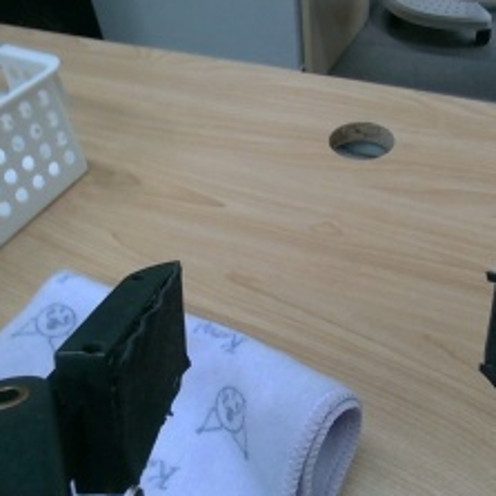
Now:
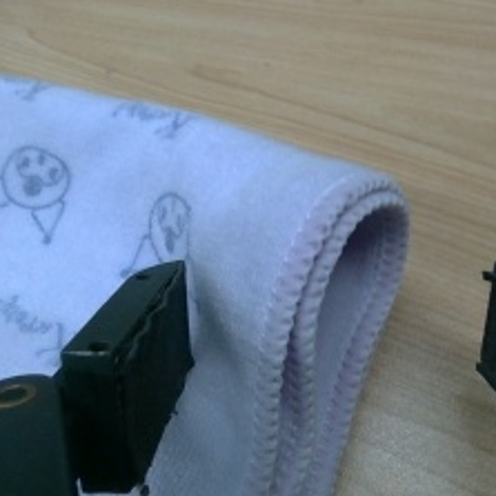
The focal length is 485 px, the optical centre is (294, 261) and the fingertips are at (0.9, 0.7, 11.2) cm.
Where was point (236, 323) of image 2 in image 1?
[271, 469]
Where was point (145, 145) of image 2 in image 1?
[214, 354]
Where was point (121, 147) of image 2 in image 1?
[199, 351]
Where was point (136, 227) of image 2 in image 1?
[207, 402]
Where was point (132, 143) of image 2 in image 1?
[206, 350]
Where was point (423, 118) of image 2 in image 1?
[378, 325]
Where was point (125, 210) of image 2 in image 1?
[201, 391]
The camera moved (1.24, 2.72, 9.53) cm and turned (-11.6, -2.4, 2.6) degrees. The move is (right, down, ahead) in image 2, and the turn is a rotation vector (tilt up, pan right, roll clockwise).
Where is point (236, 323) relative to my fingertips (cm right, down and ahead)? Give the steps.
Same point in image 1: (271, 469)
Lens distortion: small
Without the rotation = (271, 469) rotated by (11.6, 2.4, -2.6) degrees = (299, 361)
Parallax in x = 299 − 236 = 63 px
Pixels from centre = 299 − 294 = 5 px
Depth = (focal length × move right − pixels from centre × move ahead) ÷ parallax = (485 × 1.24 − 5 × 9.53) ÷ 63 = (601.4 − 47.65) ÷ 63 = 553.75 ÷ 63 = 8.8 cm
Right of the camera = (x − centre x) × depth ÷ focal length = (236 − 294) × 8.8 ÷ 485 = -1.1 cm
Down from the camera = (y − centre y) × depth ÷ focal length = (323 − 261) × 8.8 ÷ 485 = 1.1 cm
Offset = (right, down, depth) − fingertips = (-1.1, 1.1, 8.8) − (0.9, 0.7, 11.2) = (-2.0, 0.4, -2.4) cm
Between the fingers? yes
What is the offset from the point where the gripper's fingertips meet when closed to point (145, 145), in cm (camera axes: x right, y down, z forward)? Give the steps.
Same point in image 1: (214, 354)
Lens distortion: small
Without the rotation = (214, 354) rotated by (11.6, 2.4, -2.6) degrees = (238, 257)
Parallax in y = 257 − 145 = 112 px
Pixels from centre = 257 − 261 = -4 px
Depth = (focal length × move down − pixels from centre × move ahead) ÷ parallax = (485 × 2.72 − (-4) × 9.53) ÷ 112 = (1319.2 − (-38.12)) ÷ 112 = 1357.32 ÷ 112 = 12.1 cm
Right of the camera = (x − centre x) × depth ÷ focal length = (145 − 294) × 12.1 ÷ 485 = -3.7 cm
Down from the camera = (y − centre y) × depth ÷ focal length = (145 − 261) × 12.1 ÷ 485 = -2.9 cm
Offset = (right, down, depth) − fingertips = (-3.7, -2.9, 12.1) − (0.9, 0.7, 11.2) = (-4.6, -3.6, 0.9) cm
Between the fingers? no
